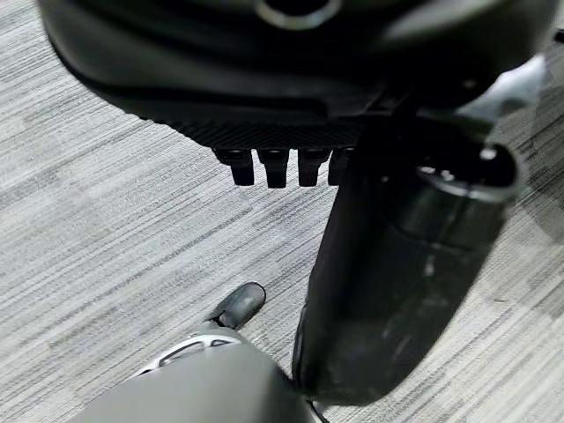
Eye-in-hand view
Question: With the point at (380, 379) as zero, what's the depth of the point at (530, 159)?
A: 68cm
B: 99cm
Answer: A

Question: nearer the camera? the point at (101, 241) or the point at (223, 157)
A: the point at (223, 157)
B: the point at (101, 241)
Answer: A

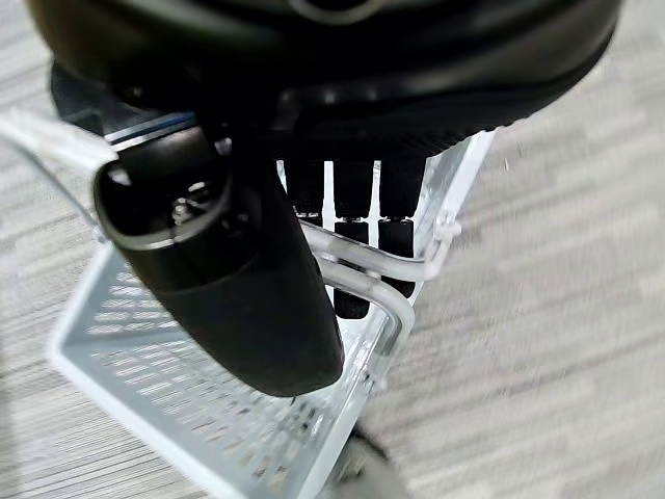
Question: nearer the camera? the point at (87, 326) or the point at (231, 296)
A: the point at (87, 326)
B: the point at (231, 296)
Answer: B

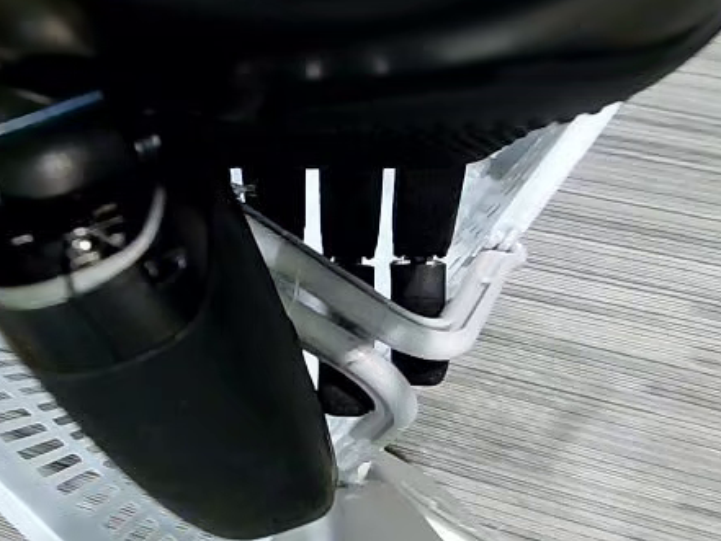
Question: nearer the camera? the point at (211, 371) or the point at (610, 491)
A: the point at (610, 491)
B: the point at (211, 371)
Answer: B

